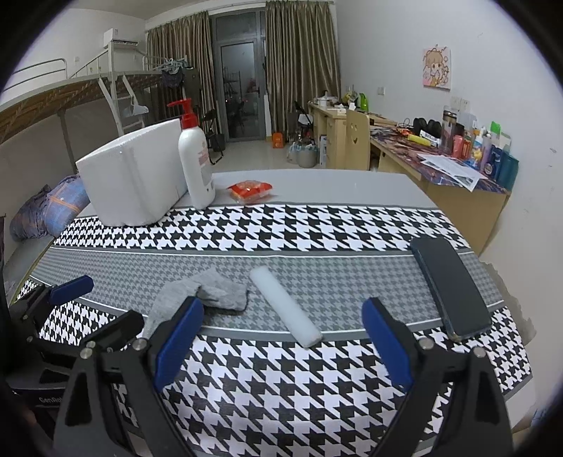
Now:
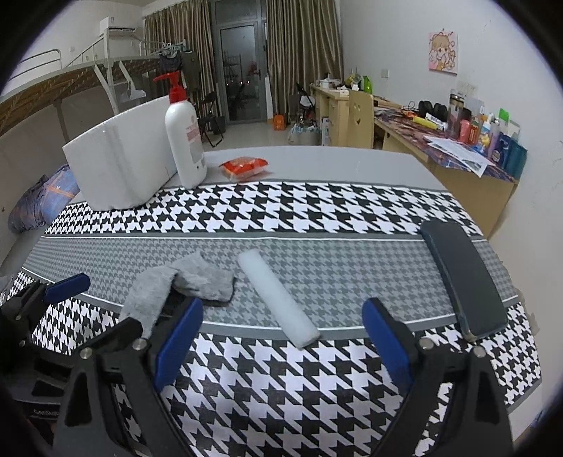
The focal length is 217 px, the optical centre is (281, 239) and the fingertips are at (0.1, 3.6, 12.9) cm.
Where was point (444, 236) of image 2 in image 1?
[432, 250]
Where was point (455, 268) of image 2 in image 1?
[441, 278]
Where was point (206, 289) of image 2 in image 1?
[225, 300]
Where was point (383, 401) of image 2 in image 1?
[379, 392]
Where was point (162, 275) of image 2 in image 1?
[186, 287]
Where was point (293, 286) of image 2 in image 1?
[298, 297]
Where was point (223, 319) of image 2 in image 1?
[238, 325]
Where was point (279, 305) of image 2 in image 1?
[288, 313]
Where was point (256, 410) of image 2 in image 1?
[270, 401]
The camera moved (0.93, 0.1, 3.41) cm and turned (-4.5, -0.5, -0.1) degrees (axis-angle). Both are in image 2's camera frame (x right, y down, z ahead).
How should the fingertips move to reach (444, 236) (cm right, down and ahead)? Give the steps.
Same point in image 1: (432, 250)
Lens distortion: too large to triangulate
Depth by eye ≈ 21.1 cm
Right of the camera ≈ 20.0 cm
Down from the camera ≈ -0.4 cm
Offset = (right, down, depth) − fingertips = (20.0, -0.4, 21.1) − (0.1, 3.6, 12.9) = (19.9, -4.0, 8.2) cm
Between the fingers? no
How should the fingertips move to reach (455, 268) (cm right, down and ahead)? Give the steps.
Same point in image 1: (441, 278)
Lens distortion: too large to triangulate
Depth by eye ≈ 17.6 cm
Right of the camera ≈ 18.7 cm
Down from the camera ≈ 3.1 cm
Offset = (right, down, depth) − fingertips = (18.7, 3.1, 17.6) − (0.1, 3.6, 12.9) = (18.6, -0.5, 4.7) cm
Between the fingers? no
